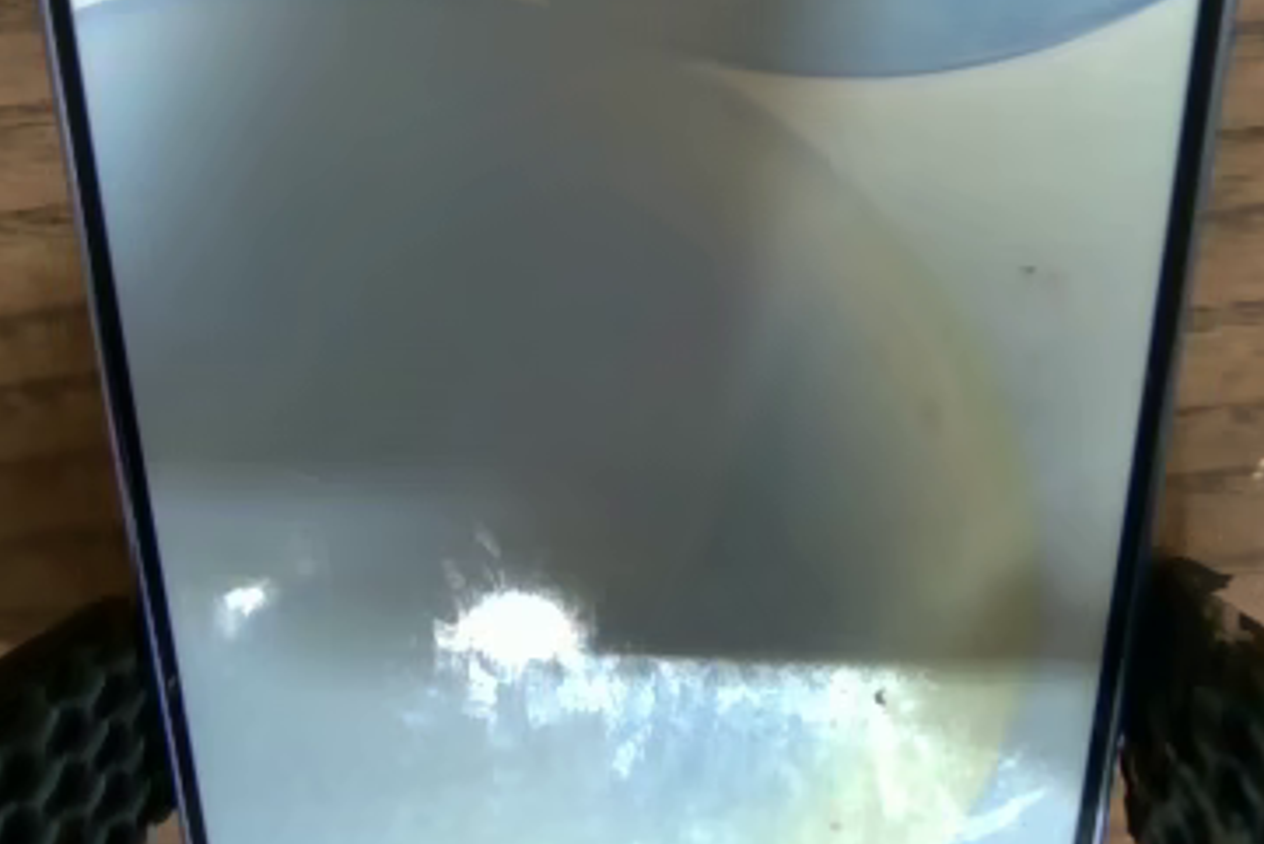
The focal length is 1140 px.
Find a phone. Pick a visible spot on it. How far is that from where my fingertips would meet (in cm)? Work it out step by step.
Where the fingertips would meet: pixel (597, 657), depth ≈ 9.5 cm
Phone: pixel (642, 22), depth ≈ 6.9 cm
Forward = object depth − fingertip depth = 6.9 − 9.5 = -2.6 cm
Right of the fingertips ≈ 0.3 cm
Down from the fingertips ≈ -4.8 cm
Total distance = √(forward² + right² + down²) = √((-2.6)² + 0.3² + (-4.8)²) = 5.5 cm
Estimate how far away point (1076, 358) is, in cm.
7.7
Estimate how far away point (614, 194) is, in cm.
7.3
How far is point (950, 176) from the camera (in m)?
0.072
